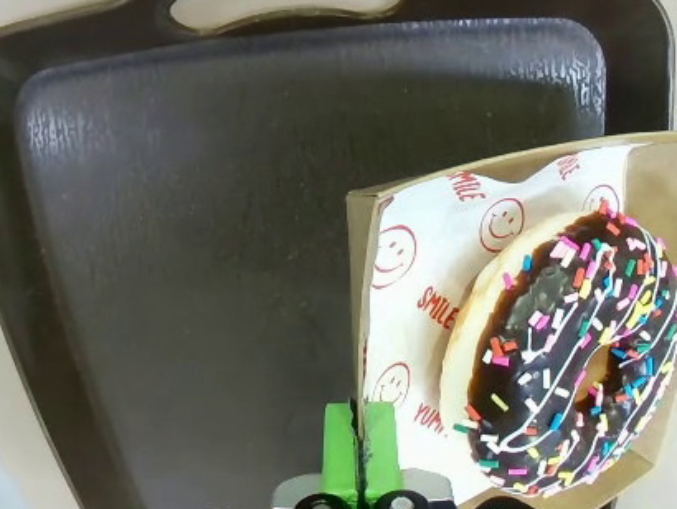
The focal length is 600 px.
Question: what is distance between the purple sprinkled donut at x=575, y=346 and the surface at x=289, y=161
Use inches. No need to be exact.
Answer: about 5 in

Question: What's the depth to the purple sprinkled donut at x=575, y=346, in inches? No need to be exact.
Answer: about 6 in

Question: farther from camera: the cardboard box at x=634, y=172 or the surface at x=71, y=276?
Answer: the surface at x=71, y=276

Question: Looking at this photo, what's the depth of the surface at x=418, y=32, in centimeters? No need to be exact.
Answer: about 22 cm

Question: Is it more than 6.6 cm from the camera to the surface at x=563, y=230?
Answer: yep

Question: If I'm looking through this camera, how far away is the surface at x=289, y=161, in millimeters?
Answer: about 240 mm

